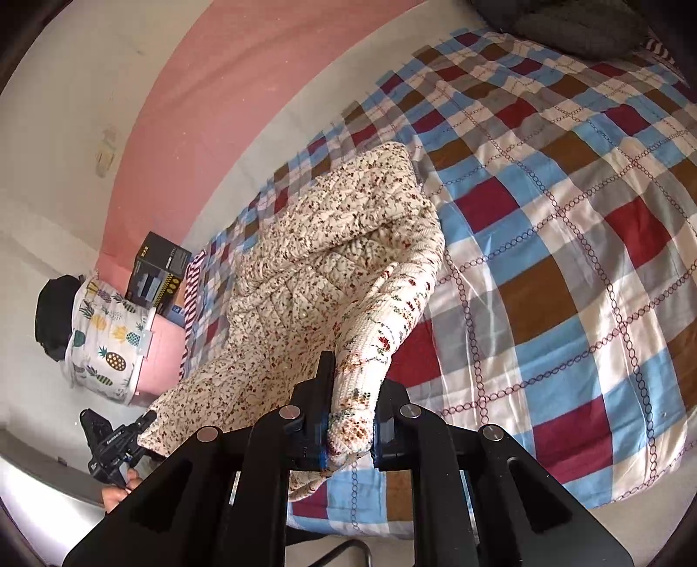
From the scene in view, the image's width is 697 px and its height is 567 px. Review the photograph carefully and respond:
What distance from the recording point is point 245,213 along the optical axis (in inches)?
36.09

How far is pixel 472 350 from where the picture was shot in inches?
9.96

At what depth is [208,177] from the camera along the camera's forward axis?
876 millimetres

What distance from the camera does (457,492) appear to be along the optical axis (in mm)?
43

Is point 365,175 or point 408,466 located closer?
point 408,466

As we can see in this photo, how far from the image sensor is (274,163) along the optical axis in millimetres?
869

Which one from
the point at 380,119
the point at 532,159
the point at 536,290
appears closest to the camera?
the point at 536,290

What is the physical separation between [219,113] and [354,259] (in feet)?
2.50

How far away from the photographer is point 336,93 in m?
0.68

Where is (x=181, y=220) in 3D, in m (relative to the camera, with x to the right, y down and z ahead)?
(-0.741, -0.329, 1.012)

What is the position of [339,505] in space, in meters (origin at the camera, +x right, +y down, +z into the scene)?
(-0.008, 0.255, 0.250)

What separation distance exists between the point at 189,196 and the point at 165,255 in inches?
12.75

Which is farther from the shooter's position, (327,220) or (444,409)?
(327,220)

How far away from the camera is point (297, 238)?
428mm

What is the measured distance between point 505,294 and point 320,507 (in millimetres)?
340

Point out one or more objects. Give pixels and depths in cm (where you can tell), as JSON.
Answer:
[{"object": "pineapple-print cover", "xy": [105, 336]}, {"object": "black box", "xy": [159, 273], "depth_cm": 102.6}]

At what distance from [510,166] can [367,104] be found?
57.0 cm

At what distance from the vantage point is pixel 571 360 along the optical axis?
6.63 inches
